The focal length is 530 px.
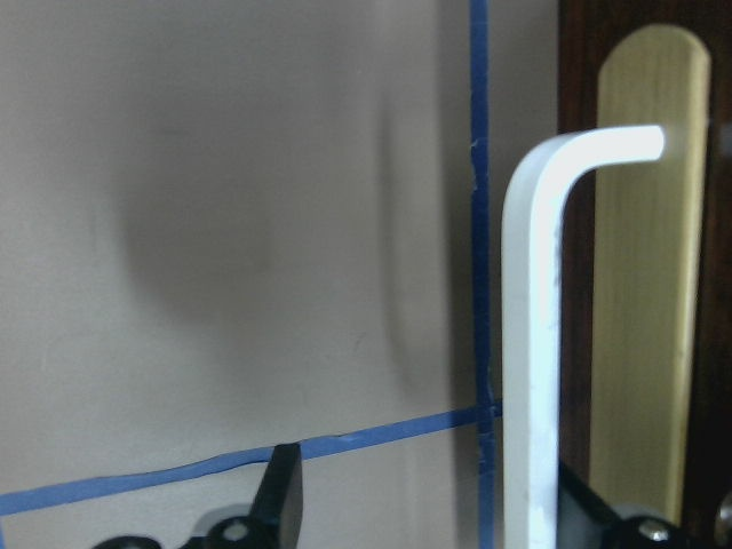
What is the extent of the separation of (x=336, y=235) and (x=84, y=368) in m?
0.127

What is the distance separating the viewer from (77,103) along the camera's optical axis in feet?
0.703

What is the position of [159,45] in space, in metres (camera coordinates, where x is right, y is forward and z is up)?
(-0.087, 0.220, 0.096)

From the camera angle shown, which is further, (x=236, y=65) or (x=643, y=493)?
(x=236, y=65)

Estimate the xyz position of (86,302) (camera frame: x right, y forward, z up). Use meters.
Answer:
(-0.121, 0.228, -0.011)

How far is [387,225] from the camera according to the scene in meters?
0.263

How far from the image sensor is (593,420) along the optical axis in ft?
0.597

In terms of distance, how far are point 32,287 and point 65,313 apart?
1.7 centimetres

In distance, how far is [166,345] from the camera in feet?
0.790

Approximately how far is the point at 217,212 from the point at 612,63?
165 millimetres

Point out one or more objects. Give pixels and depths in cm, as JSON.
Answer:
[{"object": "white bent handle", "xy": [532, 344], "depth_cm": 14.1}]

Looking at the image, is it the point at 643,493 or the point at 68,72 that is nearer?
the point at 643,493

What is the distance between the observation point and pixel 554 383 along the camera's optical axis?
141mm

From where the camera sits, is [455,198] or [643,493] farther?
[455,198]

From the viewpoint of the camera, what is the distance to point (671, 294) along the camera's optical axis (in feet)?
0.493

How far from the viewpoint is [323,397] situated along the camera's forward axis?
0.880 ft

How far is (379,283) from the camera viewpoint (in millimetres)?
267

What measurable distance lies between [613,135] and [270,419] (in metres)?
0.197
